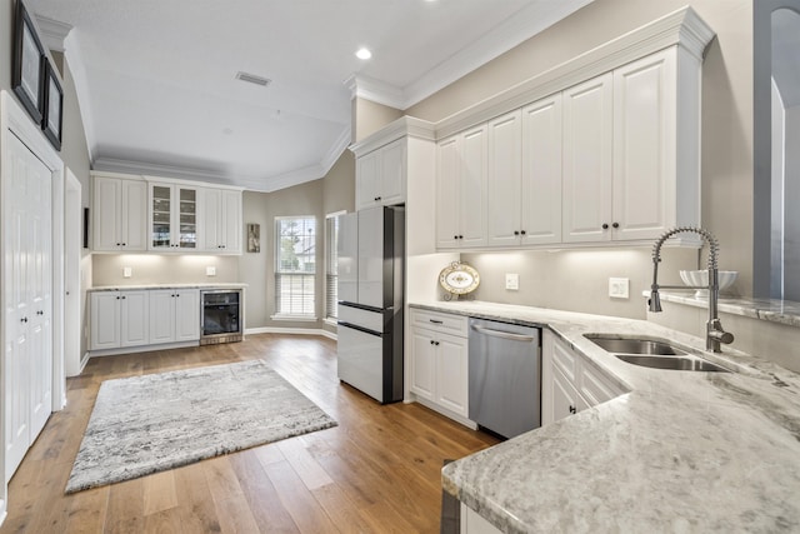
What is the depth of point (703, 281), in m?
1.930
